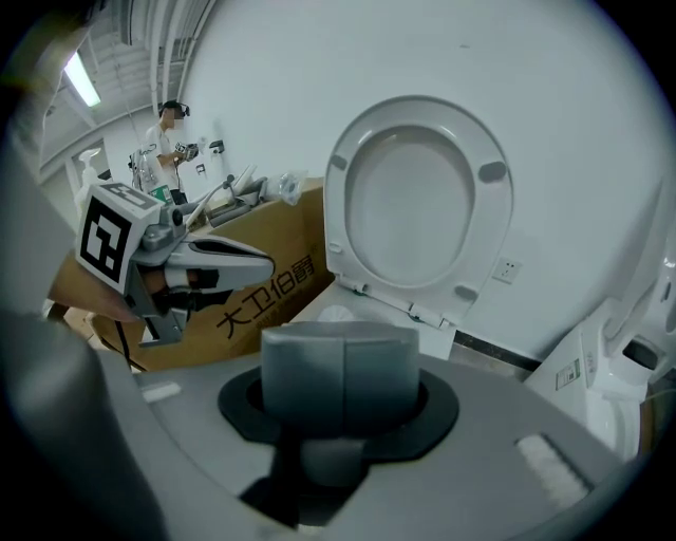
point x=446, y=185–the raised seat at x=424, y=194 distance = 1.6 inches.
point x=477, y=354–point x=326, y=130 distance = 45.6 inches.
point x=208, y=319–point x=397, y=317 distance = 17.9 inches.
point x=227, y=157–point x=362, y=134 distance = 57.4 inches.
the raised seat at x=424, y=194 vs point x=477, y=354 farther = Point x=477, y=354.
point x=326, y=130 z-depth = 19.1 inches.
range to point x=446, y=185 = 8.1 inches.
